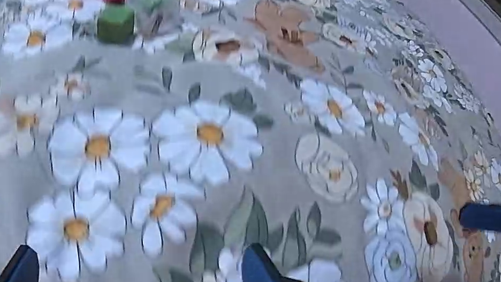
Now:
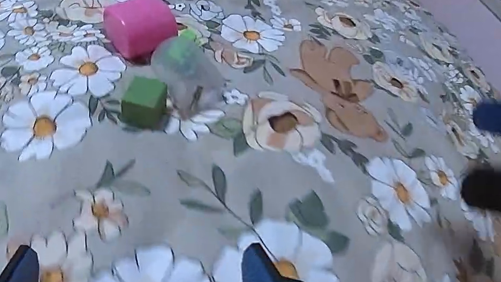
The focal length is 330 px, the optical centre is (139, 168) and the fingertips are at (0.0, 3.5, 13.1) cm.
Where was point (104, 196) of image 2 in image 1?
[75, 77]
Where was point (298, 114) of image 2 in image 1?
[241, 42]
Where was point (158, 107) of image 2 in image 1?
[125, 26]
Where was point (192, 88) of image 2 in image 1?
[154, 17]
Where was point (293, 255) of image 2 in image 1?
[221, 124]
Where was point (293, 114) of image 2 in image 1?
[236, 42]
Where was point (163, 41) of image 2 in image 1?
out of view
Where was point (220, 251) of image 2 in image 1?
[160, 113]
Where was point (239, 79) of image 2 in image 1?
[196, 18]
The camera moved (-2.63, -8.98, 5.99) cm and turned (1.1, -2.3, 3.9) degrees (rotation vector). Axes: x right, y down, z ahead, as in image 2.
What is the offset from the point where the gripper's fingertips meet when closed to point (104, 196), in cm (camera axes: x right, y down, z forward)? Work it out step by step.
Same point in image 1: (75, 77)
Lens distortion: small
Corrected for the turn = (75, 77) rotated by (-1.1, 2.3, -3.9) degrees = (83, 88)
Shift in y = 88 − 196 = -108 px
Pixels from centre = 88 − 168 = -80 px
Depth = (focal length × move down − pixels from centre × move ahead) / shift = (330 × (-8.98) − (-80) × 5.99) / (-108) = (-2963.4 − (-479.2)) / (-108) = -2484.2 / (-108) = 23.0 cm
Right of the camera = (x − centre x) × depth / focal length = (104 − 139) × 23.0 / 330 = -2.4 cm
Down from the camera = (y − centre y) × depth / focal length = (196 − 168) × 23.0 / 330 = 2.0 cm
From the fingertips = (right, down, depth) − fingertips = (-2.4, 2.0, 23.0) − (0.0, 3.5, 13.1) = (-2.4, -1.5, 9.9) cm
Between the fingers? no
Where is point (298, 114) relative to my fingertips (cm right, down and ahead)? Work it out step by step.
Same point in image 1: (241, 42)
Lens distortion: too large to triangulate
Depth ≈ 26.7 cm
Right of the camera ≈ 14.2 cm
Down from the camera ≈ -4.7 cm
From the fingertips = (right, down, depth) − fingertips = (14.2, -4.7, 26.7) − (0.0, 3.5, 13.1) = (14.2, -8.2, 13.6) cm
Between the fingers? no
